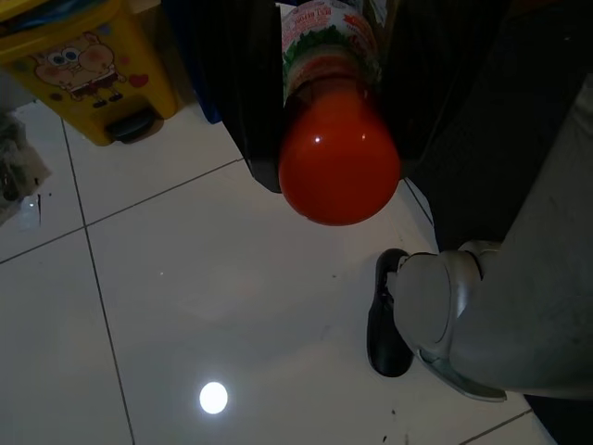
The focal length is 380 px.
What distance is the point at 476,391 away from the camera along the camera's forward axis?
10.53 inches

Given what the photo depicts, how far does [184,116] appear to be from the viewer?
723 millimetres

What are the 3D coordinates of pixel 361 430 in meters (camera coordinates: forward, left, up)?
(0.548, -0.095, -0.312)

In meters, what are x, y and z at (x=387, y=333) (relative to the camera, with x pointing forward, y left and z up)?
(0.551, -0.134, -0.169)

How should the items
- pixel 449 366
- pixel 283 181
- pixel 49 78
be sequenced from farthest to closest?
pixel 49 78 → pixel 449 366 → pixel 283 181

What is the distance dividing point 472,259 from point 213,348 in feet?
1.504

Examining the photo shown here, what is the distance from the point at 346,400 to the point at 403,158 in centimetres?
56.6

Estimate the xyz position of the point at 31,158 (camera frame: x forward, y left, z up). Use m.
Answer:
(0.718, 0.511, 0.114)

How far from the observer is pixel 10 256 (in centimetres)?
66.4

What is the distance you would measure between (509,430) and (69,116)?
2.746 ft

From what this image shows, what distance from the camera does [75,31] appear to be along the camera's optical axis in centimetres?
46.7

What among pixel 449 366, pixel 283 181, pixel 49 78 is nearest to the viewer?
pixel 283 181

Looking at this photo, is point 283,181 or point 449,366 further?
point 449,366

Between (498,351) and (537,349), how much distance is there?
29 mm

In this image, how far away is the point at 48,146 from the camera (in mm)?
723

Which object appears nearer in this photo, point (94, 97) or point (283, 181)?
point (283, 181)

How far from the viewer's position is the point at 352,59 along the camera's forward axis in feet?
0.302

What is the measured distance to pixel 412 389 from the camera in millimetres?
562

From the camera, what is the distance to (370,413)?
0.556 m

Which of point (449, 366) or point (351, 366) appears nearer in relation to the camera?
point (449, 366)

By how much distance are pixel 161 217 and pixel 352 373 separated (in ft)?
1.359

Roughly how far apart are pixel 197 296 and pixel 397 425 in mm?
364

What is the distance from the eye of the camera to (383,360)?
1.815ft
